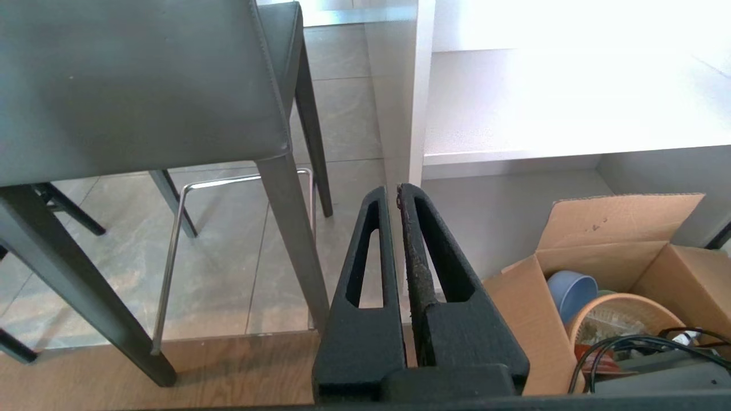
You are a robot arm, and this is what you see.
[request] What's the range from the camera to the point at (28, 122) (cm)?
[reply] It's roughly 34.5 cm from the lens.
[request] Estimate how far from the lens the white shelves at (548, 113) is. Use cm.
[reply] It's roughly 54.0 cm from the lens.
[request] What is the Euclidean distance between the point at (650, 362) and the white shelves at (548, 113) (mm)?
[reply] They're about 395 mm apart.
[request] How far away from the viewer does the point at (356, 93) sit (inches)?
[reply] It's about 61.0 in away.
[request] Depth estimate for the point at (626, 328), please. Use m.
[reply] It's 0.631 m away.
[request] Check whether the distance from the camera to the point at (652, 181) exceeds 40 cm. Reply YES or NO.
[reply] YES.
